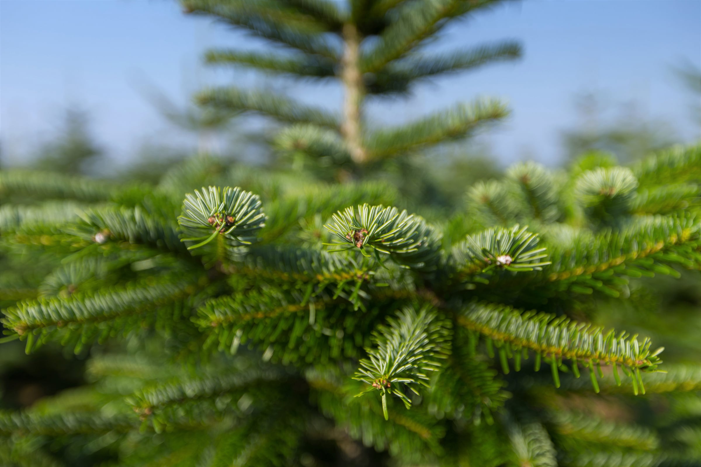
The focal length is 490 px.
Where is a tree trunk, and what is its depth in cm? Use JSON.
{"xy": [352, 95], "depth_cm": 69.3}
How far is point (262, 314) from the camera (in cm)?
33.0
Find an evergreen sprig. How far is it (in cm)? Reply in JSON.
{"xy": [559, 343], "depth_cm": 30.5}
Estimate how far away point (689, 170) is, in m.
0.443
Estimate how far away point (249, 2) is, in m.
0.625
